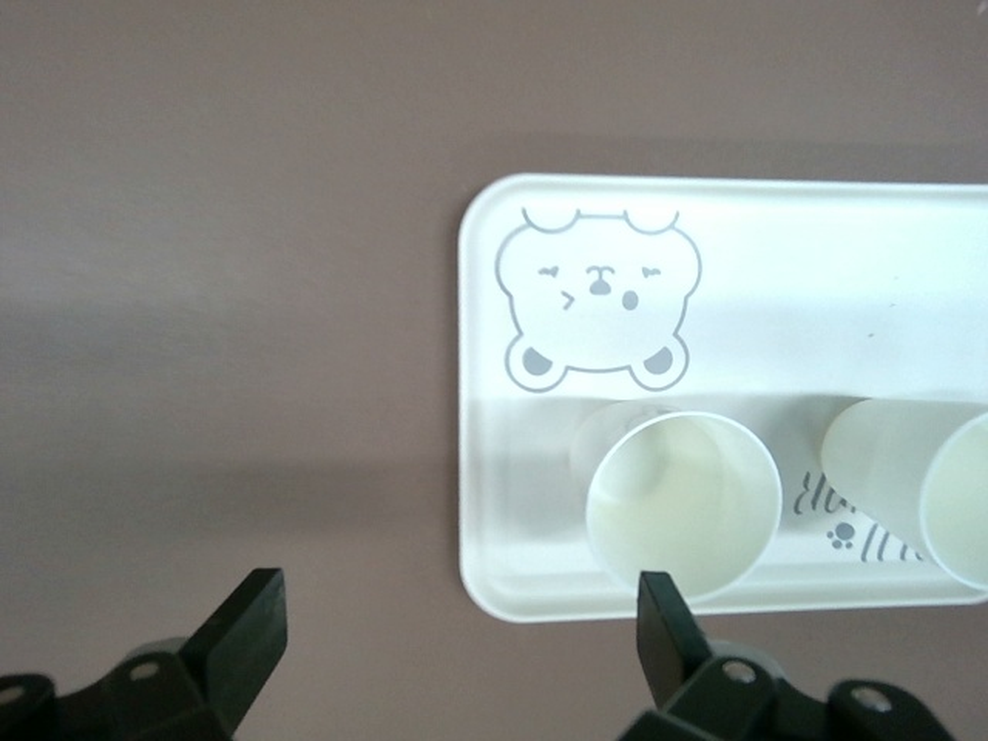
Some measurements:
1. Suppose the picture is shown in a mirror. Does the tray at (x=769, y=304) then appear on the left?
Yes
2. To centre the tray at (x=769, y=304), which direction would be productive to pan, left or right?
Right
